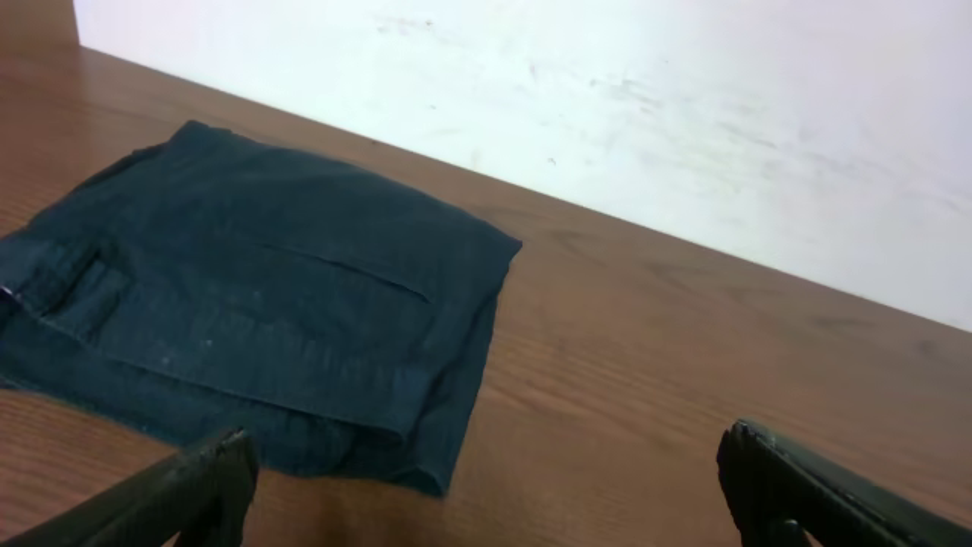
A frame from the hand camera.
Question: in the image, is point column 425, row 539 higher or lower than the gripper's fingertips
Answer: lower

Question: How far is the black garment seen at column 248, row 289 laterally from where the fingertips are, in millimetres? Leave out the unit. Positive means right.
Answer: -132

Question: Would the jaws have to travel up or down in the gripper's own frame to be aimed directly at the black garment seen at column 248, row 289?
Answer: down

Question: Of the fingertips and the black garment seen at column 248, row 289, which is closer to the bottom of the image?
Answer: the fingertips

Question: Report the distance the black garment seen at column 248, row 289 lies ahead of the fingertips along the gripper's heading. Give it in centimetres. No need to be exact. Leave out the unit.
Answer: 17

